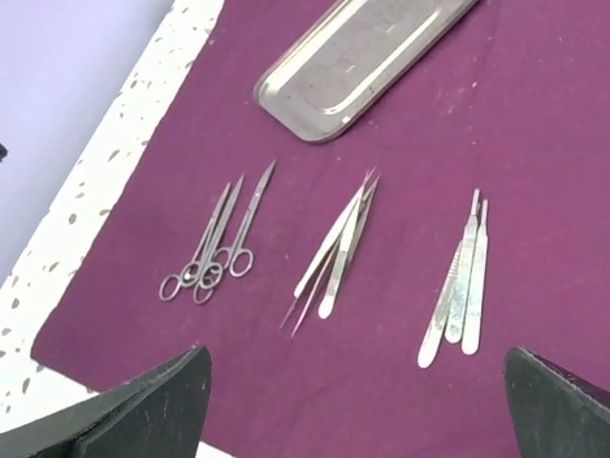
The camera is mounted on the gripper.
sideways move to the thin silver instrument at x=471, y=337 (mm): right 77
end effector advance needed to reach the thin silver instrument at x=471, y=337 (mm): 126
